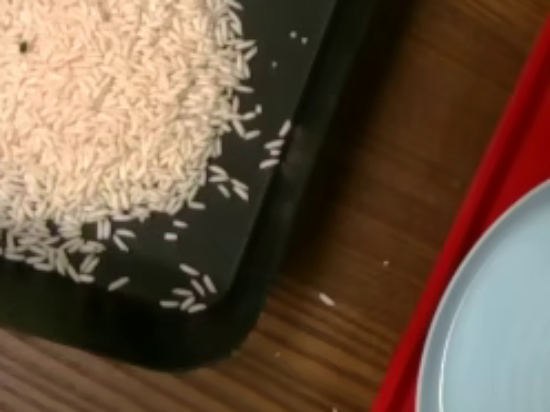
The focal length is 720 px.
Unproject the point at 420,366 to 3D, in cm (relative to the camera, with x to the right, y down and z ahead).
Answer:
(5.1, 5.7, 25.0)

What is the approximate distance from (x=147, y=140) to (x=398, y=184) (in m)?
0.087

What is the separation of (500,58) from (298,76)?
0.076 m

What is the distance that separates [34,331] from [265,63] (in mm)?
111

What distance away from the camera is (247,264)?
0.259 meters

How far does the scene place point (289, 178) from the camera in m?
0.254

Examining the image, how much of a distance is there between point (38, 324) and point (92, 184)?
5.0cm

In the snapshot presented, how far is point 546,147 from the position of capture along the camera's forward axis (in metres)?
0.260

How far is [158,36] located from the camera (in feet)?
0.835

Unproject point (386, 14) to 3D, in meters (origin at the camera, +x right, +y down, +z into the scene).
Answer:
(0.041, -0.069, 0.259)

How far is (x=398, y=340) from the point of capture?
267mm

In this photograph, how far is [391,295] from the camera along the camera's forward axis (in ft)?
0.873

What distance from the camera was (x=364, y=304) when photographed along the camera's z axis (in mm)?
266

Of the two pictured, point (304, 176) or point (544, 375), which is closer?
point (304, 176)

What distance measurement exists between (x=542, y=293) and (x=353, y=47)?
0.116 metres

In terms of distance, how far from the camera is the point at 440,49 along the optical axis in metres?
0.260

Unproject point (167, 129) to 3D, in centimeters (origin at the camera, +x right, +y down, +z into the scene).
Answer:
(-3.4, -2.6, 25.6)

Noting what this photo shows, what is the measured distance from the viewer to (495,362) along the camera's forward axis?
263mm

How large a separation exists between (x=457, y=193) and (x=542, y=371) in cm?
7.7
